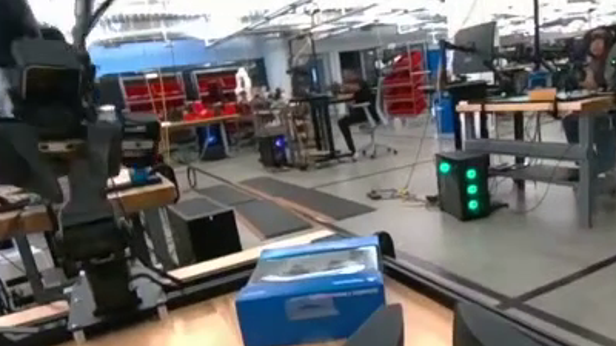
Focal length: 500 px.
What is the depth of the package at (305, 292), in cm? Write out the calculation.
Real span ≈ 17.1 cm
Edge pixels: (236, 303), (384, 281)
Span in pixels = √((384 - 236)² + (303 - 281)²) = 150 px
Depth = focal length × real span / span in pixels = 500 × 17.1 / 150 = 57.0 cm
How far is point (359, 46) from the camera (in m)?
5.446
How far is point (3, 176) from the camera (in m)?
0.427
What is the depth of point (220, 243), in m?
2.778
